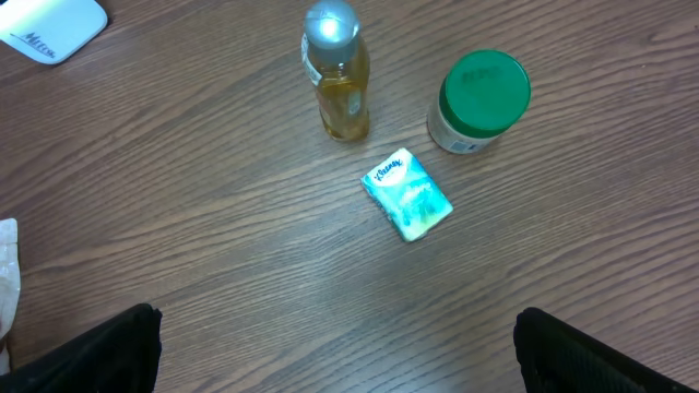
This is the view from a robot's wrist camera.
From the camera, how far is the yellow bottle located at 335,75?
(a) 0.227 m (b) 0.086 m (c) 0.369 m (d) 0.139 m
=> a
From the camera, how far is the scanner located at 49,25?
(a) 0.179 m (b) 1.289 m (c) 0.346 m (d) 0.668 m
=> c
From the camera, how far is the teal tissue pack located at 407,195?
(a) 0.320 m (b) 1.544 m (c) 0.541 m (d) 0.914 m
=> a
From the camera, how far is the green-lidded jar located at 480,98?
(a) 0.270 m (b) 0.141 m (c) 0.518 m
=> a
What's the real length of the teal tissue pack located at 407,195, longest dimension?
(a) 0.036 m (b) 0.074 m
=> b
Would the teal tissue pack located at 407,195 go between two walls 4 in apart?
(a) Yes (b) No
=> a
